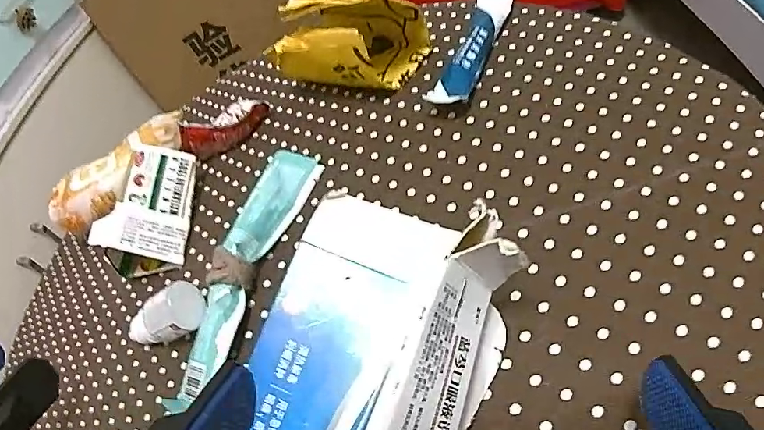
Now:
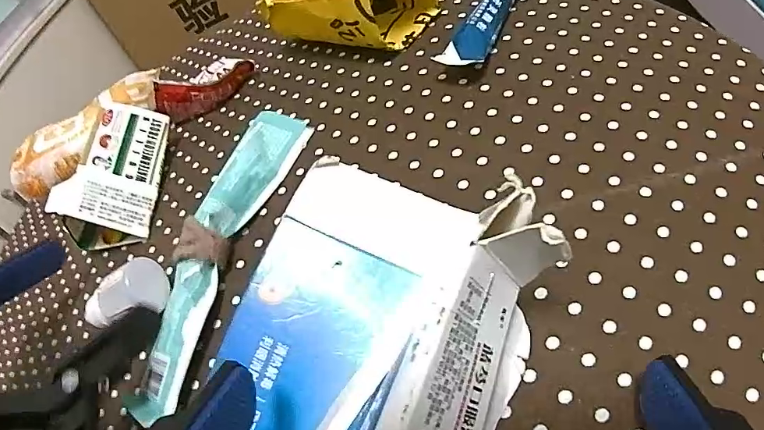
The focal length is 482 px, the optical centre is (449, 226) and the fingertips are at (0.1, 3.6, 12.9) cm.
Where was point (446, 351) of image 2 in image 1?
[428, 341]
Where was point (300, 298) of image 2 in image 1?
[317, 308]
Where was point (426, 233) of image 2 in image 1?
[418, 250]
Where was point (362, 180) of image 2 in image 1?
[366, 208]
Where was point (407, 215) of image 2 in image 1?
[405, 236]
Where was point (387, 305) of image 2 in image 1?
[388, 310]
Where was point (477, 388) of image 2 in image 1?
[457, 371]
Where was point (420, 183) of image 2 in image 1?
[416, 208]
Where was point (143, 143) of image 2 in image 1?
[174, 181]
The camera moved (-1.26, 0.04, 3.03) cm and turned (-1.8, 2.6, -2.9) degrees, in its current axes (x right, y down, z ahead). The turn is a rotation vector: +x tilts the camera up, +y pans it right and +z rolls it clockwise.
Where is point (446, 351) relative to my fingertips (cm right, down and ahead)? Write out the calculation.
Match in image 1: (428, 341)
Lens distortion: small
Corrected for the turn = (428, 341) rotated by (1.8, -2.6, 2.9) degrees = (401, 324)
Parallax in x = 401 - 446 = -45 px
Pixels from centre = 401 - 449 = -48 px
Depth = (focal length * move right - pixels from centre * move ahead) / parallax = (482 * (-1.26) - (-48) * 3.03) / (-45) = (-607.32 - (-145.44)) / (-45) = -461.88 / (-45) = 10.3 cm
Right of the camera = (x - centre x) * depth / focal length = (446 - 449) * 10.3 / 482 = -0.1 cm
Down from the camera = (y - centre y) * depth / focal length = (351 - 226) * 10.3 / 482 = 2.7 cm
Offset = (right, down, depth) - fingertips = (-0.1, 2.7, 10.3) - (0.1, 3.6, 12.9) = (-0.2, -0.9, -2.6) cm
Is that point where the fingertips would close? maybe
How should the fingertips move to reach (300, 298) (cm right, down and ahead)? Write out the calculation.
Match in image 1: (317, 308)
Lens distortion: small
Corrected for the turn = (317, 308) rotated by (1.8, -2.6, 2.9) degrees = (290, 286)
Parallax in y = 286 - 298 = -12 px
Pixels from centre = 286 - 226 = 60 px
Depth = (focal length * move down - pixels from centre * move ahead) / parallax = (482 * 0.04 - 60 * 3.03) / (-12) = (19.28 - 181.8) / (-12) = -162.52 / (-12) = 13.5 cm
Right of the camera ~ -4.4 cm
Down from the camera ~ 2.1 cm
Offset = (right, down, depth) - fingertips = (-4.4, 2.1, 13.5) - (0.1, 3.6, 12.9) = (-4.5, -1.5, 0.6) cm
Is that point where the fingertips would close? maybe
